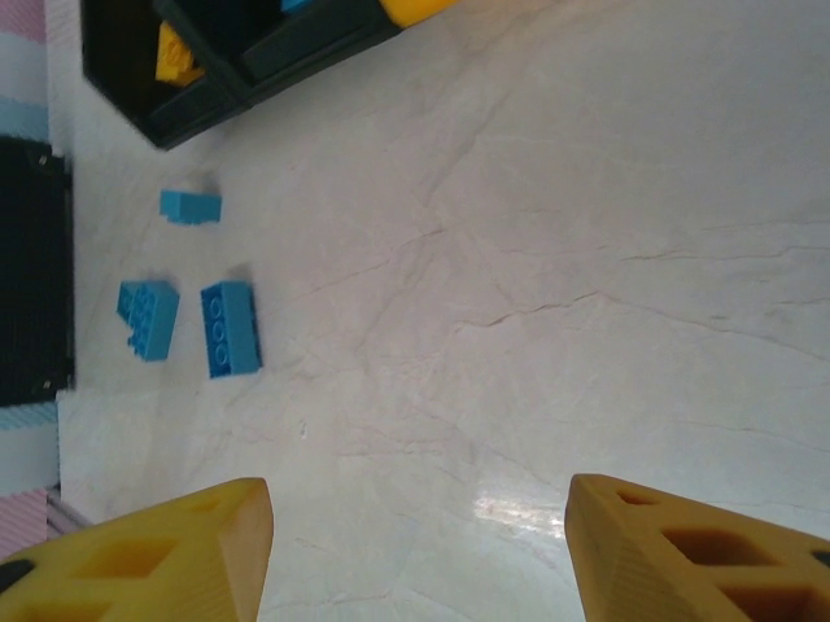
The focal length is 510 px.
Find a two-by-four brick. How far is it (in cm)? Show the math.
Location: (231, 328)
Opposite edges: (225, 282), (236, 374)
Apparent size = sqrt((236 - 225)^2 + (374 - 282)^2) = 93 px
Real size ≈ 6.2 cm
Distance = focal length * real size / apparent size = 510 * 6.2 / 93 = 34.0 cm
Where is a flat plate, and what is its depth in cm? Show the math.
Location: (149, 318)
Opposite edges: (148, 280), (148, 360)
Apparent size = 360 - 280 = 80 px
Real size ≈ 6.8 cm
Distance = focal length * real size / apparent size = 510 * 6.8 / 80 = 43.4 cm
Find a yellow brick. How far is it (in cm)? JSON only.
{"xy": [175, 58], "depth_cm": 34.1}
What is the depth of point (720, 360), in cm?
17.2
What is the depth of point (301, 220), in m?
0.318
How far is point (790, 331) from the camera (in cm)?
15.9
